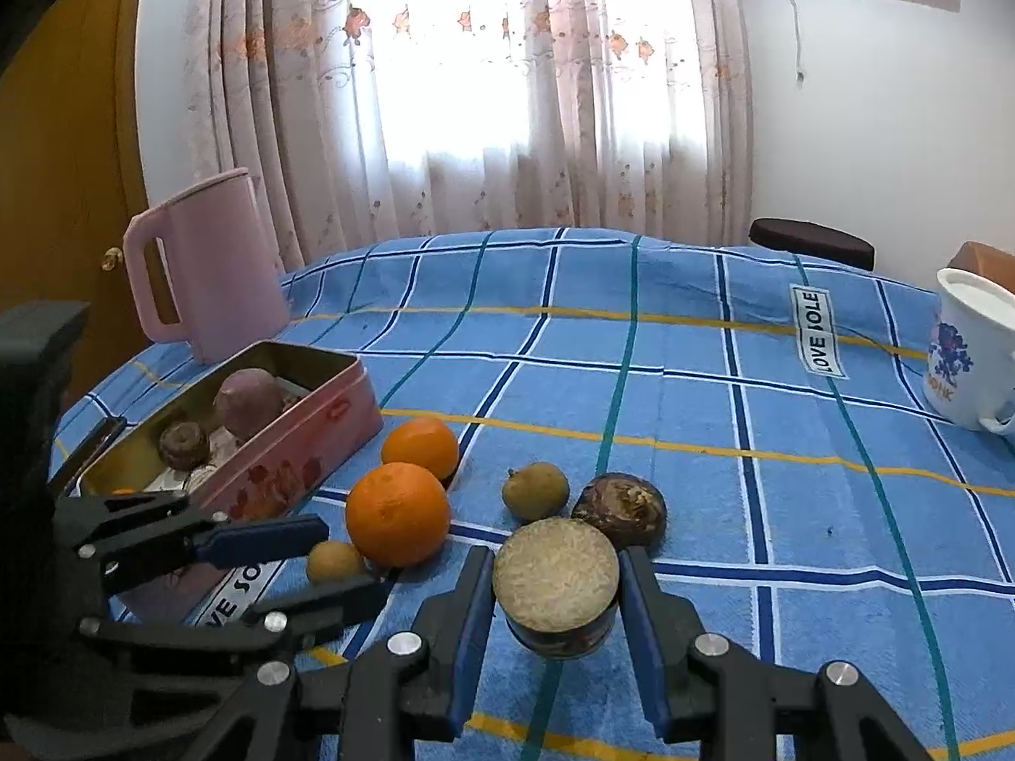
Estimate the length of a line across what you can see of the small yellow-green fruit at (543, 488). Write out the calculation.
True size ~ 2.9 cm
Endpoints: (504, 502), (567, 481)
Size in pixels = sqrt((567 - 504)**2 + (502 - 481)**2) = 66 px
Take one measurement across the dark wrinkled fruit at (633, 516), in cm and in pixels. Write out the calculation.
True size ~ 3.8 cm
Endpoints: (589, 484), (662, 537)
Size in pixels = sqrt((662 - 589)**2 + (537 - 484)**2) = 90 px
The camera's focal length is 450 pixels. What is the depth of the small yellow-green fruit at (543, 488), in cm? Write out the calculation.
Distance = focal length * true size / size in pixels = 450 * 2.9 / 66 = 19.8 cm
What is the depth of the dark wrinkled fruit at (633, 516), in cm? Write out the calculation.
Distance = focal length * true size / size in pixels = 450 * 3.8 / 90 = 19.0 cm
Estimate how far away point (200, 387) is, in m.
0.261
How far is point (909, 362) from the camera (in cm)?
28.3
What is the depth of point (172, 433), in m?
0.232
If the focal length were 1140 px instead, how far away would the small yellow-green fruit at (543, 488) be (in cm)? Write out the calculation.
Distance = focal length * true size / size in pixels = 1140 * 2.9 / 66 = 50.1 cm
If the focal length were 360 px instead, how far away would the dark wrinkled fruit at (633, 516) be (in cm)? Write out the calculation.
Distance = focal length * true size / size in pixels = 360 * 3.8 / 90 = 15.2 cm
